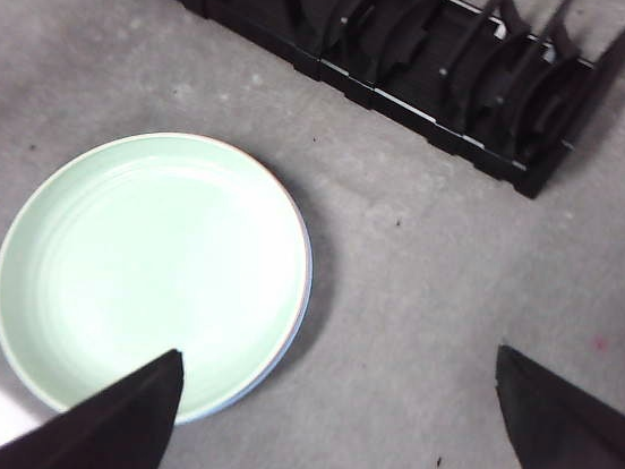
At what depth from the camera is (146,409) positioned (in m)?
0.103

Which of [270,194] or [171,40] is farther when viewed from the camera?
[171,40]

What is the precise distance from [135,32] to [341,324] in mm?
311

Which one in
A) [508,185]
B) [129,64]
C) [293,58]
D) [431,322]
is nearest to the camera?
[431,322]

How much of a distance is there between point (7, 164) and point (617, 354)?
477 millimetres

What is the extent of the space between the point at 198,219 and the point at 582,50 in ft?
1.083

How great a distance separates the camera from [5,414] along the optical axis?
0.363m

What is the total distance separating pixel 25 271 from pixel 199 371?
0.450ft

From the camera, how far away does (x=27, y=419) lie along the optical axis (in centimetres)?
36.0

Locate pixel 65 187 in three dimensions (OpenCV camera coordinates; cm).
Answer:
(-17.2, -3.3, 36.9)

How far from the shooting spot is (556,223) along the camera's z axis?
14.20 inches

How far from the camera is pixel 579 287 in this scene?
34.4 centimetres

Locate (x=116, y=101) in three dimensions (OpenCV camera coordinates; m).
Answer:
(-0.162, -0.110, 0.435)

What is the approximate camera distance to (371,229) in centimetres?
37.5

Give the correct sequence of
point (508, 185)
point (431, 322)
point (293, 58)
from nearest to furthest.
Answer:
point (431, 322) < point (508, 185) < point (293, 58)

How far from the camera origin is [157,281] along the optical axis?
37.0 cm

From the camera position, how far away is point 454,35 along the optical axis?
0.405 metres

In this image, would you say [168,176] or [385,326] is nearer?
[385,326]

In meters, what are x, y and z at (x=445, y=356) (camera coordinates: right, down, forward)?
(0.090, 0.082, 0.340)

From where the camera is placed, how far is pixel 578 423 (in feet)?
0.273

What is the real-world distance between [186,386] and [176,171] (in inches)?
6.13

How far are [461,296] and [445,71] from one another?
5.94 inches

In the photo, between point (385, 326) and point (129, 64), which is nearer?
point (385, 326)
